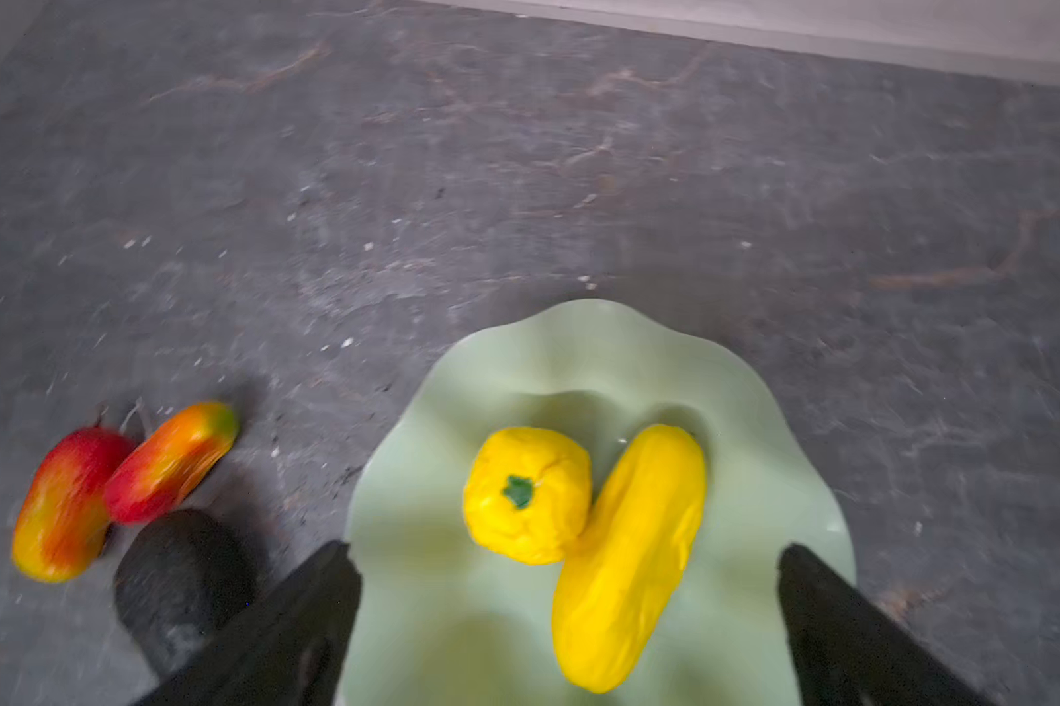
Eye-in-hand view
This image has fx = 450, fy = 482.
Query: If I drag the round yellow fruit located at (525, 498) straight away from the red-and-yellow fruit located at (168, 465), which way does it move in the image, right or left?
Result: right
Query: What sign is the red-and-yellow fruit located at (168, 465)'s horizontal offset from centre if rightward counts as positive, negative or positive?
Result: negative
